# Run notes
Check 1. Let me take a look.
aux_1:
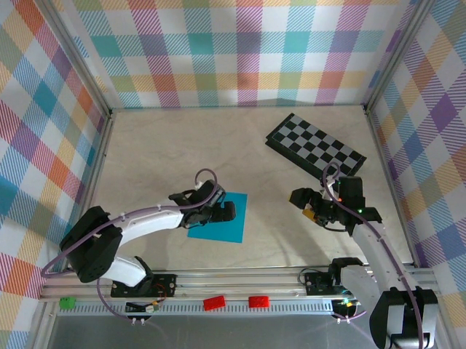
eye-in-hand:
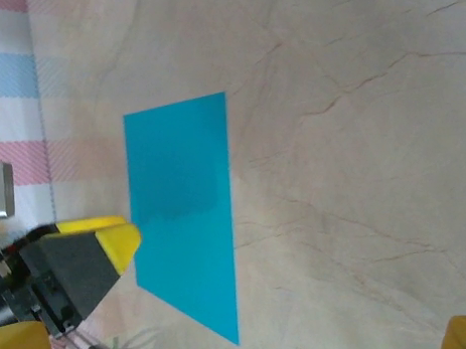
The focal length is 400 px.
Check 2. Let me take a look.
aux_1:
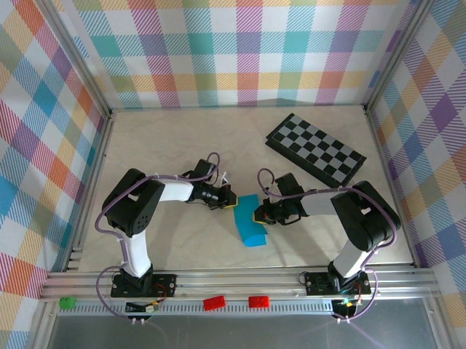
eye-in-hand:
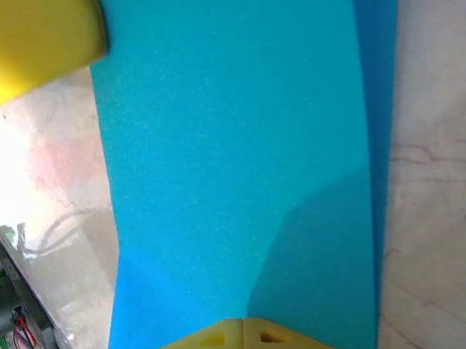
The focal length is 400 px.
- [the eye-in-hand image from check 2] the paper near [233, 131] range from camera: 74 mm.
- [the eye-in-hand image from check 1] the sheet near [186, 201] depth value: 338 mm.
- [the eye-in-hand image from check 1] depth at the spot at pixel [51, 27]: 630 mm.
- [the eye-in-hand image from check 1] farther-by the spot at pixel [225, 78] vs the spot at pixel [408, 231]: 101 mm.
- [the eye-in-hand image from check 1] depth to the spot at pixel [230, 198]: 286 mm.
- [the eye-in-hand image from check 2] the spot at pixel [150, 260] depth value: 123 mm.
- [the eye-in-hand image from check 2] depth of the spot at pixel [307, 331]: 75 mm.
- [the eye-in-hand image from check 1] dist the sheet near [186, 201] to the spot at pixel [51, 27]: 458 mm.
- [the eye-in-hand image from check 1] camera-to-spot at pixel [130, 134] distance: 421 mm.
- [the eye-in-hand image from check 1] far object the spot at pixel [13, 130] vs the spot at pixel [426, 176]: The spot at pixel [13, 130].
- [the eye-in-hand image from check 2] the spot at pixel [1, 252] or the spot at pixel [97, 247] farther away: The spot at pixel [1, 252].
